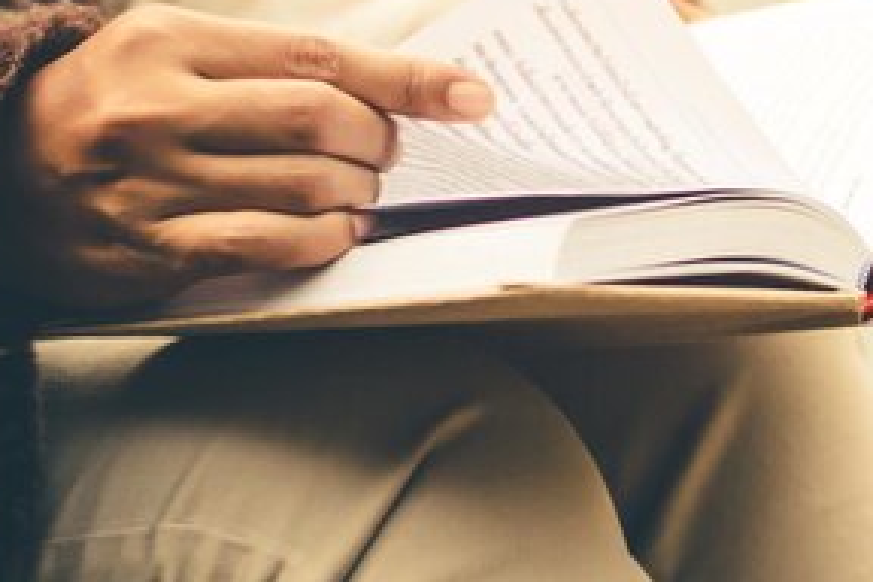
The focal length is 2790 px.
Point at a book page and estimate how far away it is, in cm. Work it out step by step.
Location: (580, 89)
Opposite edges: (401, 46), (735, 98)
Size in the image = sqrt((735 - 401)^2 + (98 - 46)^2) = 338 px
True size: about 10.7 cm
Depth = focal length * true size / size in the image = 2790 * 10.7 / 338 = 88.3 cm
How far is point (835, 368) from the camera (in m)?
1.008
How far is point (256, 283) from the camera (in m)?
0.845
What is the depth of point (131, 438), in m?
0.864
